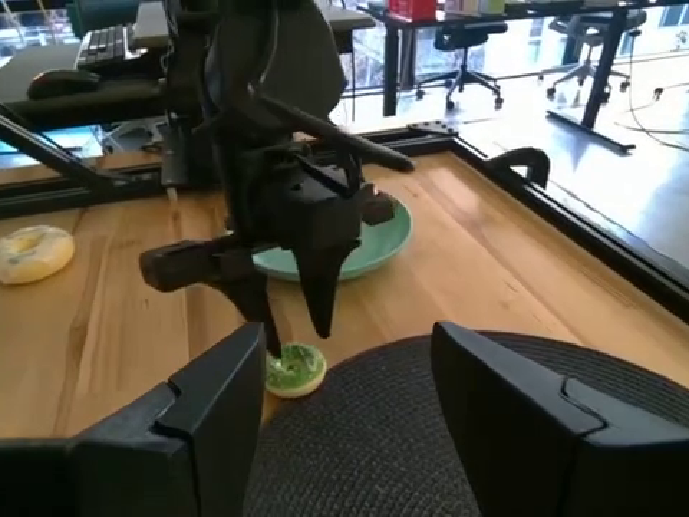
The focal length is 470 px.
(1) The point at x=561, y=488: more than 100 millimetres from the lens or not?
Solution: No
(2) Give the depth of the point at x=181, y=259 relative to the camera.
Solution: 26.7 centimetres
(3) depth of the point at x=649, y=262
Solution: 45.6 centimetres
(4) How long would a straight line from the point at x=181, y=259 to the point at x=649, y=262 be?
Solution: 42.3 centimetres
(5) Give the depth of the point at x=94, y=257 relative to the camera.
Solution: 50.1 centimetres
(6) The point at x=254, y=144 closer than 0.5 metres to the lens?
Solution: Yes
